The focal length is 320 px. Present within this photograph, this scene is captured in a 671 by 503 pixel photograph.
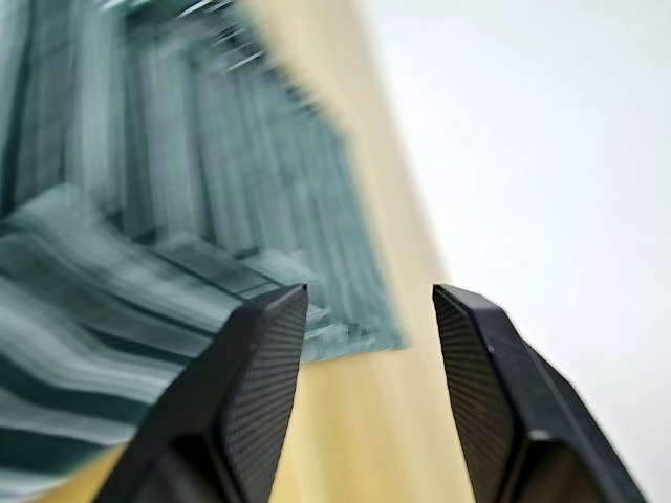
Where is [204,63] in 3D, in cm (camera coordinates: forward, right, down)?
(23.9, -10.5, -15.5)

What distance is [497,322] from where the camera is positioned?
69mm

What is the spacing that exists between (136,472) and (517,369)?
0.065m

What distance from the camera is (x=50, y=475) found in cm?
11.3

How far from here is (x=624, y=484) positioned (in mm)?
46

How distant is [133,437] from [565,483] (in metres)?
0.071

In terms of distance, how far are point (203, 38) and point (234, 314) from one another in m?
0.271

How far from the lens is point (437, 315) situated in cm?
9.3

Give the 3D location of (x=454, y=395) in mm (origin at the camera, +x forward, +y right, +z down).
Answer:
(80, 28, 32)

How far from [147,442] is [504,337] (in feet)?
0.221

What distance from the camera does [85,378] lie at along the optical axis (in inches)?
5.07

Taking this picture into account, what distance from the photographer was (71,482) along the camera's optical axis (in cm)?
11.9

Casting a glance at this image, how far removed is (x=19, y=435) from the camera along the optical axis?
0.358 ft

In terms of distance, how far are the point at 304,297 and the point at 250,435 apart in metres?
0.043

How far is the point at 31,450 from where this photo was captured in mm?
111

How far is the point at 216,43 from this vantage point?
10.21 inches

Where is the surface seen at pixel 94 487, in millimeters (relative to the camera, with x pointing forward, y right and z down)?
(125, -99, 87)

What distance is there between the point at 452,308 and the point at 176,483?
0.215 ft
